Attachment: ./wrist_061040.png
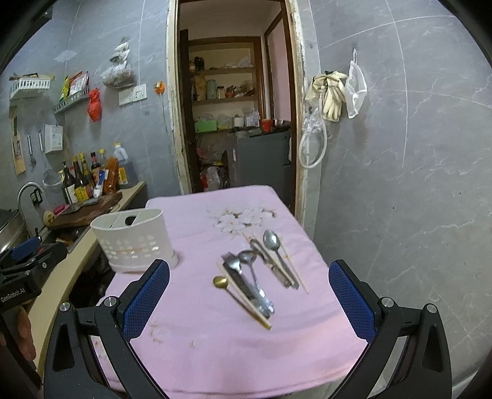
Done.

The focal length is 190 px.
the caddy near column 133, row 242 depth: 32.6 centimeters
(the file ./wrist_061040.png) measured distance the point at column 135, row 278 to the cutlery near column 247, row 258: 25.9 centimeters
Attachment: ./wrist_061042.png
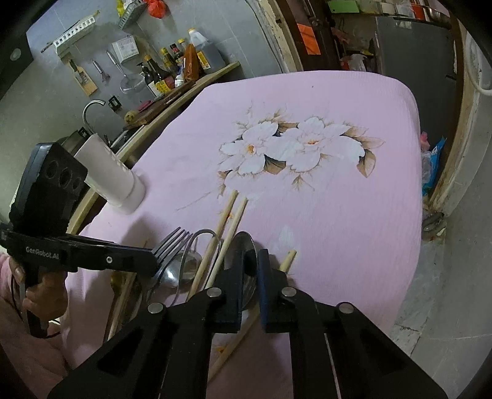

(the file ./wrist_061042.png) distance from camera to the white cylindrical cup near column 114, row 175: 22.1 centimeters
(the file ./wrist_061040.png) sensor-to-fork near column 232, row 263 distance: 38.2 centimeters
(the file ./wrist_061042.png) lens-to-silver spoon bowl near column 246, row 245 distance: 12.6 centimeters
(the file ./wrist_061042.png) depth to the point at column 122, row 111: 77.8 centimeters
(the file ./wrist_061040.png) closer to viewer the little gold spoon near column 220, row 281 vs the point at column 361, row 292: The point at column 361, row 292
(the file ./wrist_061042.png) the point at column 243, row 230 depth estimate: 14.9 centimeters
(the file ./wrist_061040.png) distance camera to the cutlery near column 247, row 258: 39.4 centimeters
